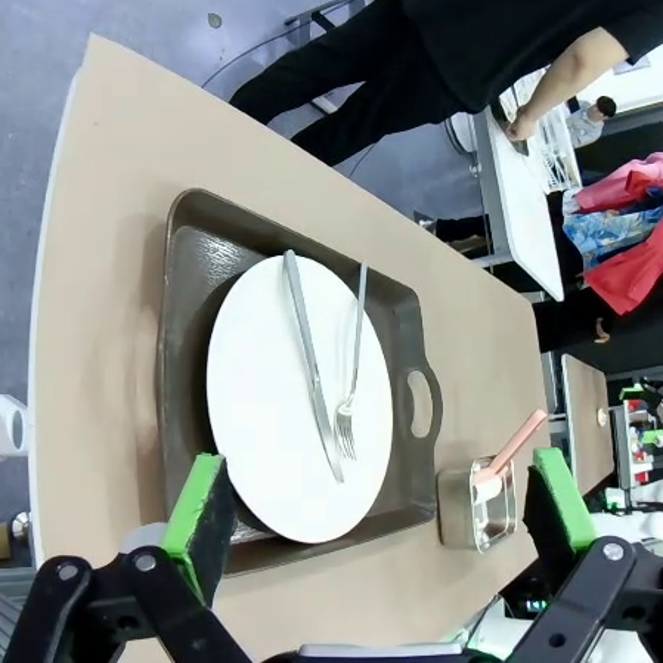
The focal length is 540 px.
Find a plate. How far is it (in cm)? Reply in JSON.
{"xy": [270, 427], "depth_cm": 42.9}
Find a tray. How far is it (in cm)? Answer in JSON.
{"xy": [197, 265], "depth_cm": 41.2}
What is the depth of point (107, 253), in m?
0.342
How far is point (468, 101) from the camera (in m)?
1.219
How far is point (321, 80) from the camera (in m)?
1.365
